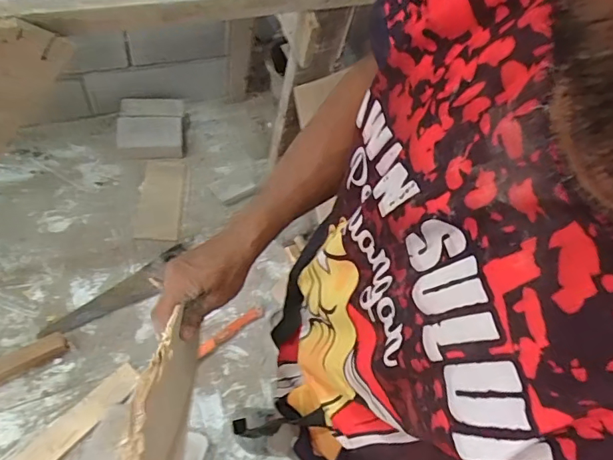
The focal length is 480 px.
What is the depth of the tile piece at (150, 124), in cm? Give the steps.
Opposite edges: (116, 128), (183, 128)
True span ≈ 22.0 cm
Apparent span = 183 - 116 = 67 px
Distance from the camera = focal length · true span / apparent span = 480 · 22.0 / 67 = 157.6 cm
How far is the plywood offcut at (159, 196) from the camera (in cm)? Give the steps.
Opposite edges: (165, 160), (154, 240)
True span ≈ 24.9 cm
Apparent span = √((165 - 154)² + (240 - 160)²) = 81 px
Distance from the camera = focal length · true span / apparent span = 480 · 24.9 / 81 = 147.6 cm
